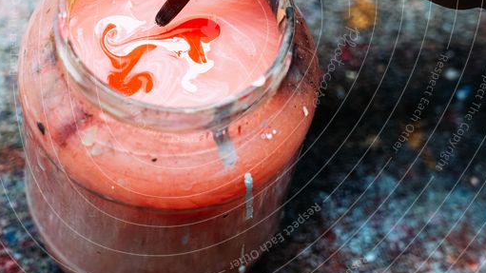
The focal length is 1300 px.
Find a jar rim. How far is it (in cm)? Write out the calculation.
Location: (153, 109)
Opposite edges: (54, 33), (290, 60)
Apparent span = √((290 - 54)² + (60 - 33)²) = 238 px
True span ≈ 7.9 cm
Depth = focal length · true span / apparent span = 1300 · 7.9 / 238 = 43.2 cm
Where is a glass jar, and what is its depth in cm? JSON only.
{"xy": [152, 153], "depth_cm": 43.5}
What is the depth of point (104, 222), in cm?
46.8
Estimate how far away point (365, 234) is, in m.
0.54
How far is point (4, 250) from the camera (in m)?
0.53
